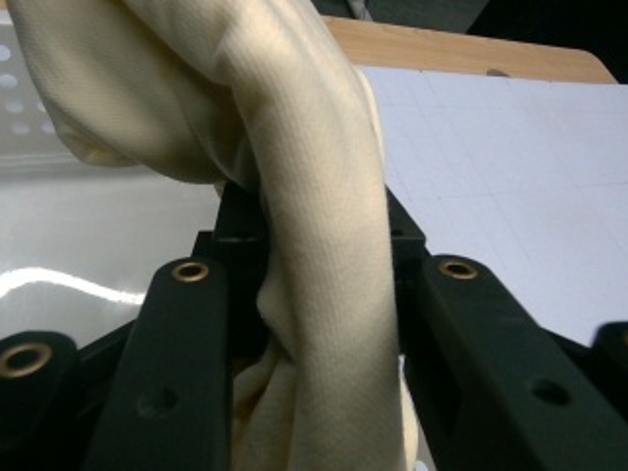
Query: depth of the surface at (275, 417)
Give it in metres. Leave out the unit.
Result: 0.089
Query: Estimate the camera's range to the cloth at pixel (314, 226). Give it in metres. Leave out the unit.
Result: 0.074
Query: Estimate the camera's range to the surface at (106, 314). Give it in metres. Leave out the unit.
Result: 0.210
